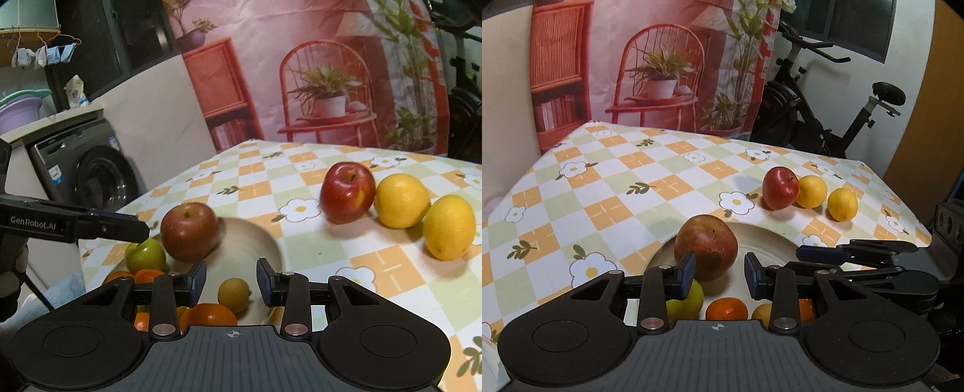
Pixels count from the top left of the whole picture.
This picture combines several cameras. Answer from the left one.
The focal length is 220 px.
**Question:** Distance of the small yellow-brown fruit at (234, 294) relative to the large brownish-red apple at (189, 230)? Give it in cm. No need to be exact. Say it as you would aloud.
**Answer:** nine centimetres

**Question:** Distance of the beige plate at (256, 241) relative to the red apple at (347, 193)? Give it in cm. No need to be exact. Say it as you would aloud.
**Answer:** ten centimetres

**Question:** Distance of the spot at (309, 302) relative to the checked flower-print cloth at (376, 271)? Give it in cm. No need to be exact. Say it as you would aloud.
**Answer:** thirteen centimetres

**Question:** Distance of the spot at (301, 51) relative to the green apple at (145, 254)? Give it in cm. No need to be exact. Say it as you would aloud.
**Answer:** eighty-seven centimetres

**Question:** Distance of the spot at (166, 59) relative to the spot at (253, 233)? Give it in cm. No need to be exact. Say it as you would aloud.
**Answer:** one hundred eighteen centimetres

